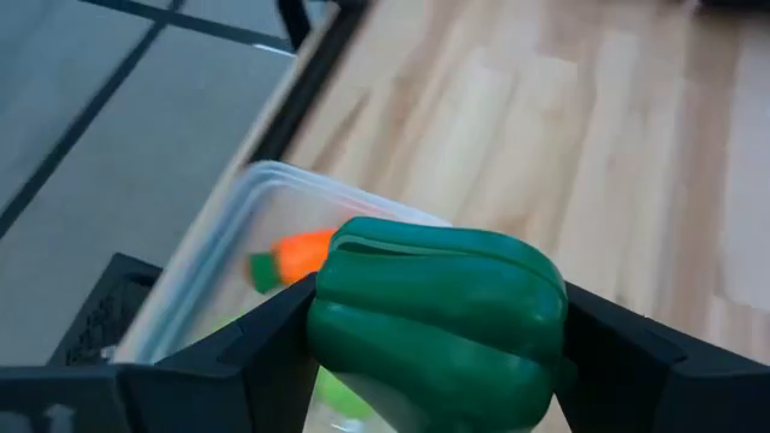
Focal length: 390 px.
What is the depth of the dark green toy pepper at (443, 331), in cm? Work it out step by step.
Actual size ≈ 5.2 cm
Edge pixels: (308, 316), (562, 345)
Size in the image = √((562 - 308)² + (345 - 316)²) = 256 px
Depth = focal length · actual size / size in the image = 390 · 5.2 / 256 = 7.9 cm
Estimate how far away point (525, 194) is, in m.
0.318
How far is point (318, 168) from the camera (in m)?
0.349
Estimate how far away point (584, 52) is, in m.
0.366
